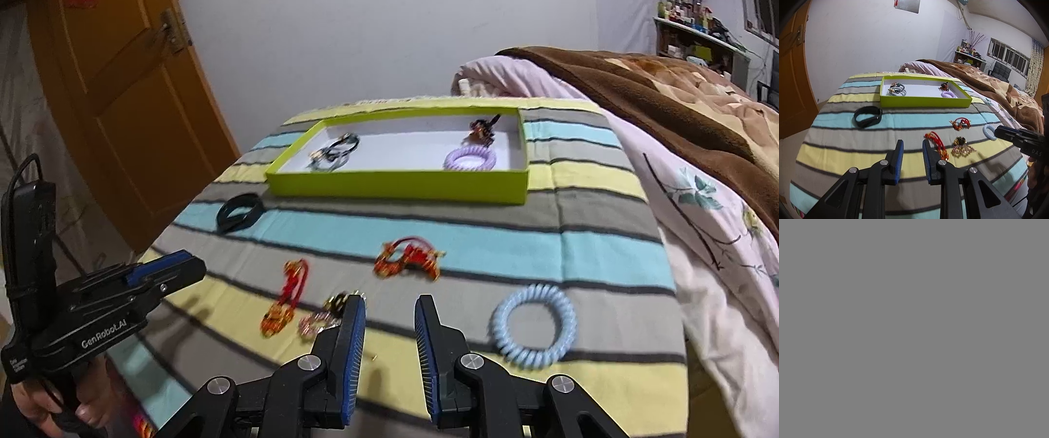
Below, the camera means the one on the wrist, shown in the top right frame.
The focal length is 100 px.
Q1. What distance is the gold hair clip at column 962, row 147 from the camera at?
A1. That's 7.3 in.

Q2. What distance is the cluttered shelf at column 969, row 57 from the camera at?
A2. That's 76.1 in.

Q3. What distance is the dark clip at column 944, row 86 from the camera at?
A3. That's 14.7 in.

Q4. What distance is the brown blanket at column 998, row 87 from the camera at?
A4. That's 28.2 in.

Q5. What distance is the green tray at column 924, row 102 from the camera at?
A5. That's 10.3 in.

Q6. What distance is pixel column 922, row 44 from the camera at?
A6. That's 54.2 in.

